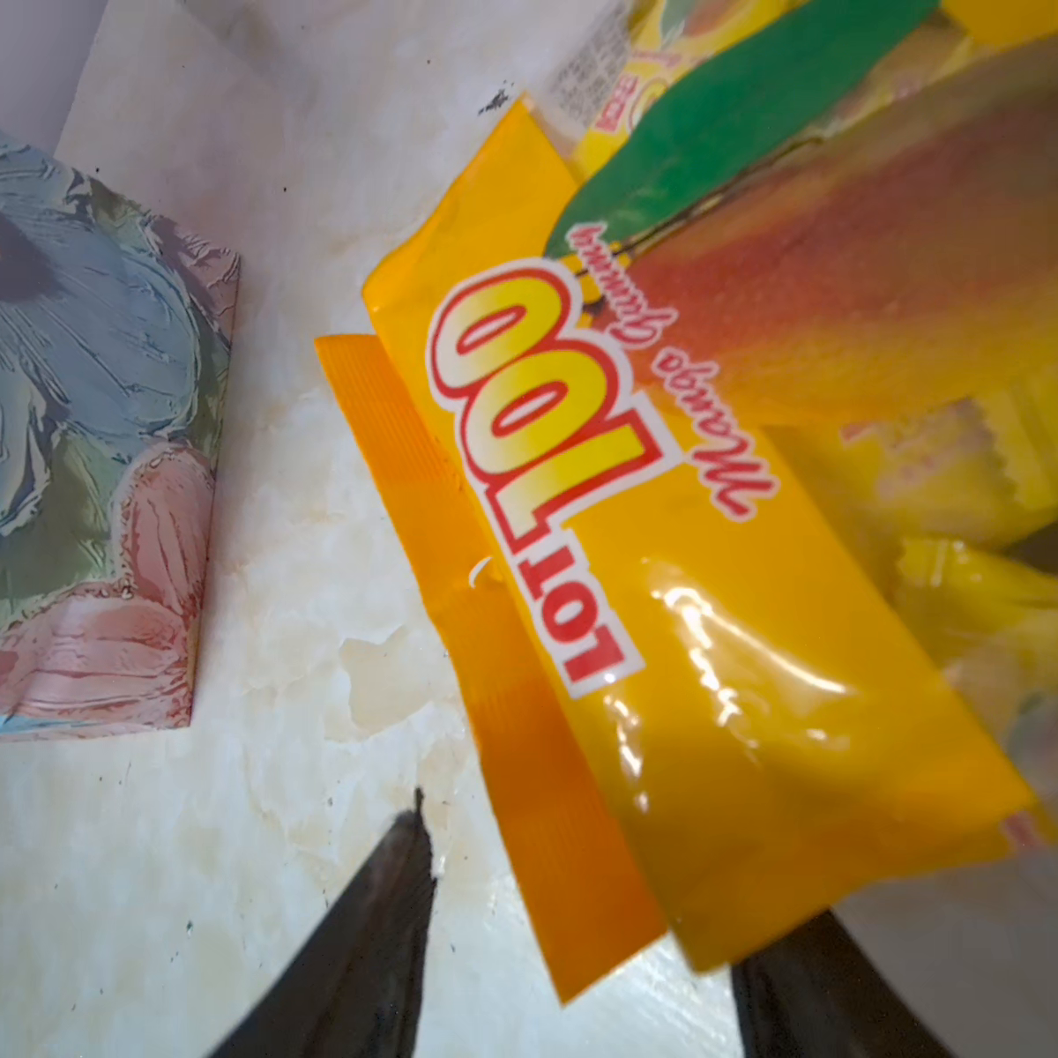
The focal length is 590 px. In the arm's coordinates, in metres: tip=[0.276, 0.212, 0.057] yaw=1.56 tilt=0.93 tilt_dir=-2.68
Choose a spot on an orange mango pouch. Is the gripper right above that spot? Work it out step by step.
Orange mango pouch: at (740, 310)
Going straight down, the gripper lands at: (673, 805)
Error right in the image ≈ 0.039 m
Error up in the image ≈ 0.069 m
Image right, in the arm's axes = (cos(yaw), sin(yaw)) = (cos(1.56), sin(1.56)) = (0.011, 1.000)
Image up, in the arm's axes = (-sin(yaw), cos(yaw)) = (-1.000, 0.011)
Move = error right × image right + error up × image up = 0.039 × (0.011, 1.000) + 0.069 × (-1.000, 0.011) = (-0.069, 0.040) m
Target = tip + move = (0.276, 0.212) + (-0.069, 0.040) = (0.207, 0.252) m
Length of the move = √((-0.069)² + 0.040²) = 0.080 m
Lined up (within 0.02 m)? 0.080 ≥ 0.02, so no
